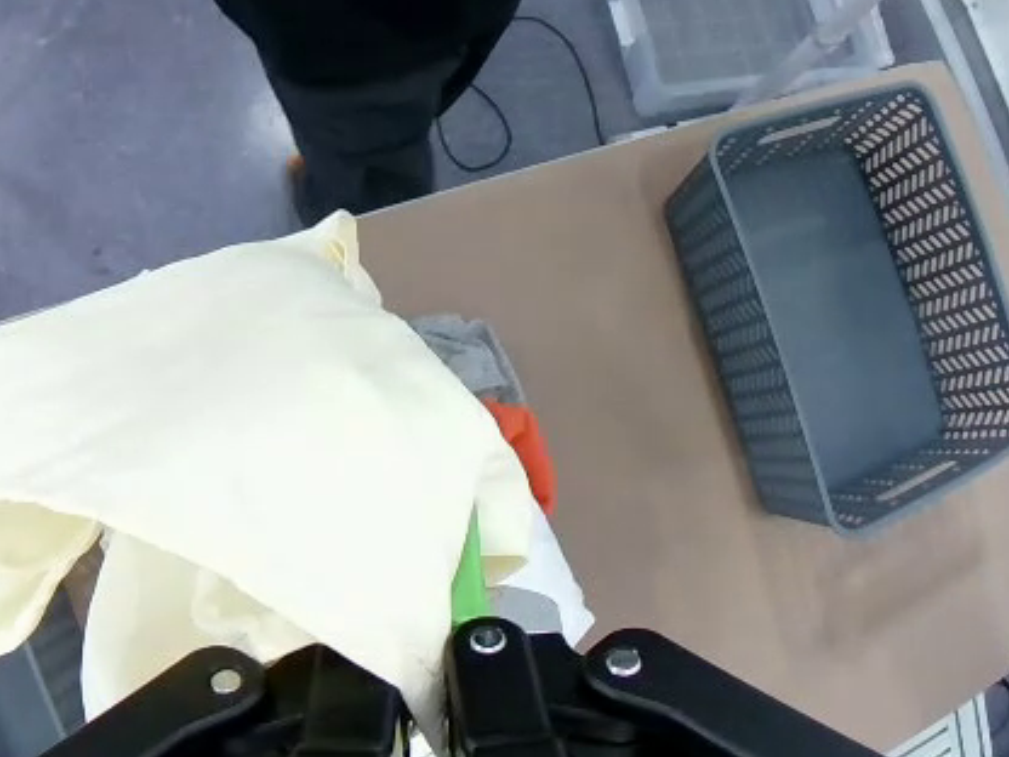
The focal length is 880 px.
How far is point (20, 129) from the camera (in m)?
1.562
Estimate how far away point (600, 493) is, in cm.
64.6
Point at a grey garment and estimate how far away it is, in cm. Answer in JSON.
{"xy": [466, 336], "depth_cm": 62.9}
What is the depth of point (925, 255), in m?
0.662
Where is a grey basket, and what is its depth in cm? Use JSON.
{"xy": [823, 226], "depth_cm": 70.5}
